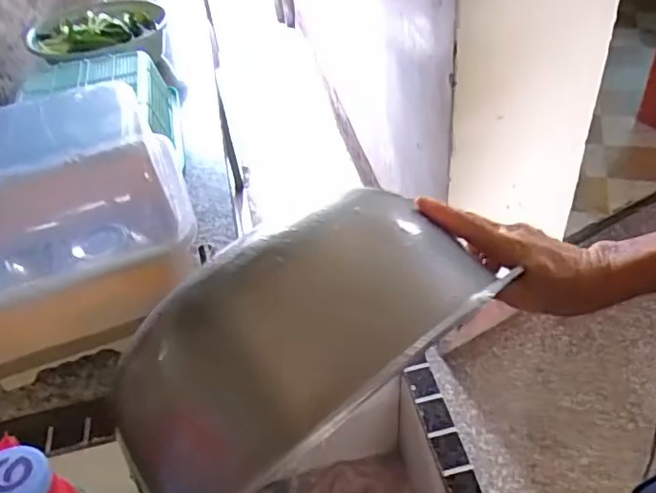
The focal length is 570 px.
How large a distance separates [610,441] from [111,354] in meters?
1.057

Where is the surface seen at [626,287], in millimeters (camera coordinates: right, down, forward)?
(225, 31, 423)

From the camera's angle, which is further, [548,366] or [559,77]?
[548,366]

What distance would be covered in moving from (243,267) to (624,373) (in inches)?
49.21

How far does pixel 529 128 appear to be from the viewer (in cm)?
110.4

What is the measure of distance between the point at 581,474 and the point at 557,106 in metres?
0.759

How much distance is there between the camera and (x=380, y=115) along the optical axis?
1456 mm

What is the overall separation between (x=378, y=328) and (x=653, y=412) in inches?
45.37

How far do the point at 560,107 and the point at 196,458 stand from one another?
1017mm

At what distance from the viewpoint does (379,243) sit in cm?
38.4

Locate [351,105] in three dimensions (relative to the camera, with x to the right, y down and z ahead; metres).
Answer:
(0.073, -0.429, 1.739)

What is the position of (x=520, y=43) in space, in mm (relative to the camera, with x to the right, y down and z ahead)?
(353, -371, 1029)

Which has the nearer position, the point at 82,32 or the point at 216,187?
the point at 216,187

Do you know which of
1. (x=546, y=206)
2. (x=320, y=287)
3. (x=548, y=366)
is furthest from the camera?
(x=548, y=366)

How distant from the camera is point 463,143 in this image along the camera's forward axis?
1.029 meters

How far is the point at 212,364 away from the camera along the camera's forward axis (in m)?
0.378

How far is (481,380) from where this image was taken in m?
1.362

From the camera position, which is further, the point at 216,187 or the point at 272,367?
the point at 216,187

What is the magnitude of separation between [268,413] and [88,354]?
0.384 m

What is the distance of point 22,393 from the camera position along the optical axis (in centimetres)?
66.2

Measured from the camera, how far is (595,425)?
4.115ft

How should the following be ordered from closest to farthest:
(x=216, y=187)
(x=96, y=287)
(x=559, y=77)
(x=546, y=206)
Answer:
(x=96, y=287) → (x=216, y=187) → (x=559, y=77) → (x=546, y=206)

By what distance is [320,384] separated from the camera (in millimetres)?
381
